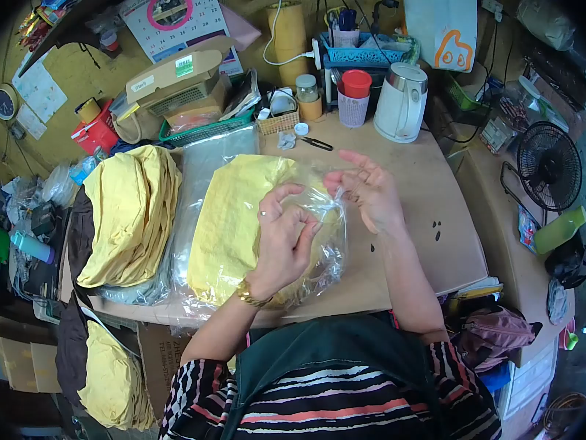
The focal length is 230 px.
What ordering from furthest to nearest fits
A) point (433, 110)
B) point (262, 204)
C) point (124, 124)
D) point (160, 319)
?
point (433, 110), point (124, 124), point (160, 319), point (262, 204)

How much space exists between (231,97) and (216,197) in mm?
397

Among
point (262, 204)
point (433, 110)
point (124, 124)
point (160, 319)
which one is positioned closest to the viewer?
point (262, 204)

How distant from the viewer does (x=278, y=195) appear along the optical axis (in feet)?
0.93

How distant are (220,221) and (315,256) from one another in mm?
259

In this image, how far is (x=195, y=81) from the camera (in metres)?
0.46

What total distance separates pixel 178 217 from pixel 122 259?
19.1 centimetres

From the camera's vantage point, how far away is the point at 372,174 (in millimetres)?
304

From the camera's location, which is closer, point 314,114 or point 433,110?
point 314,114

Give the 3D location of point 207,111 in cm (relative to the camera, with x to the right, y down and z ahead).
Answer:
(-26.0, -33.3, 59.6)

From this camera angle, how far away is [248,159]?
56.2 cm

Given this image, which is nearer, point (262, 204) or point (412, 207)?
point (262, 204)

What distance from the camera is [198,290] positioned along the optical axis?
427 millimetres

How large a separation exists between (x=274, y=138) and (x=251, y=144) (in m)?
0.08

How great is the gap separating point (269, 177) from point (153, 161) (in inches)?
12.53

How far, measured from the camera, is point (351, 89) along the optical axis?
0.51 m

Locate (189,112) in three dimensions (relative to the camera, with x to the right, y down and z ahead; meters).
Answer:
(-0.317, -0.331, 0.582)

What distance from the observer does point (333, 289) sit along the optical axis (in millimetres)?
435

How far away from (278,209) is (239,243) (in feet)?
0.76

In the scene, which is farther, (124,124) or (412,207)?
(124,124)

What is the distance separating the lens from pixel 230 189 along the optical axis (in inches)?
21.20

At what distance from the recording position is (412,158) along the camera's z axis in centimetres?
55.6

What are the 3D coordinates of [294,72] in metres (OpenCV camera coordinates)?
(0.006, -0.470, 0.607)
